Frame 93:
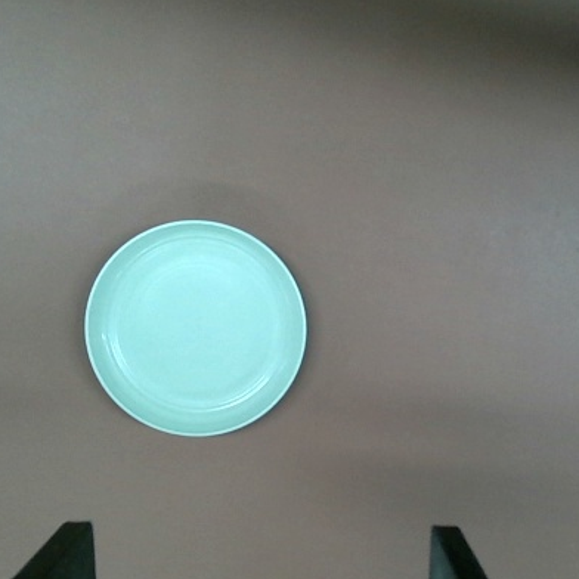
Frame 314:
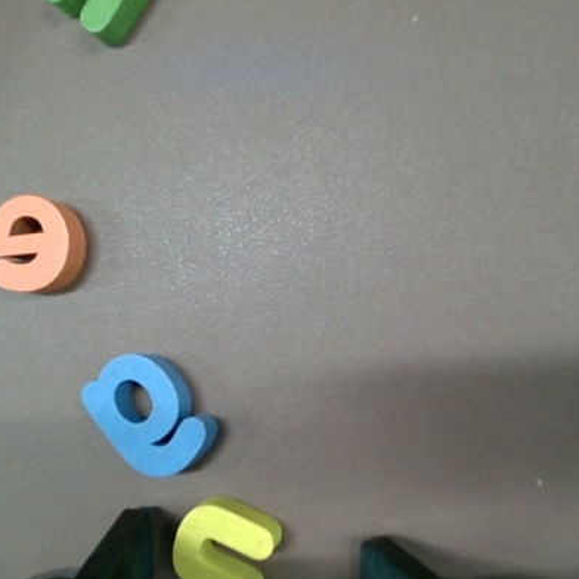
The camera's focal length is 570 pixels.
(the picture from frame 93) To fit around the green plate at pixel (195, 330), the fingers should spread 8 inches.
